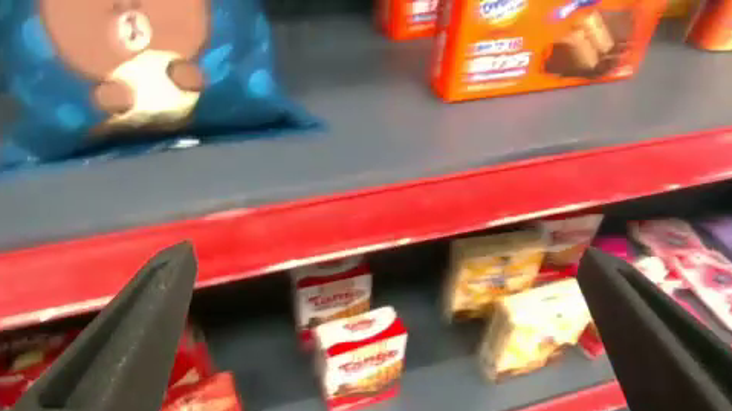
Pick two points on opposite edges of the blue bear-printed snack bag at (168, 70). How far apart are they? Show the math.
Physical size: about 15.7 cm
Endpoints: (4, 85), (272, 62)
Apparent size = sqrt((272 - 4)^2 + (85 - 62)^2) = 269 px
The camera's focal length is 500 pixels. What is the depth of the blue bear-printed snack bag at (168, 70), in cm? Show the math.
Depth = focal length * physical size / apparent size = 500 * 15.7 / 269 = 29.2 cm
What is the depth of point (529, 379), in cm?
69.8
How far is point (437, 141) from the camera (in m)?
0.356
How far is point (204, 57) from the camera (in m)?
0.300
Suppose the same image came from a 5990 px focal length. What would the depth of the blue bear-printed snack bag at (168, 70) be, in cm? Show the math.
Depth = focal length * physical size / apparent size = 5990 * 15.7 / 269 = 349.6 cm
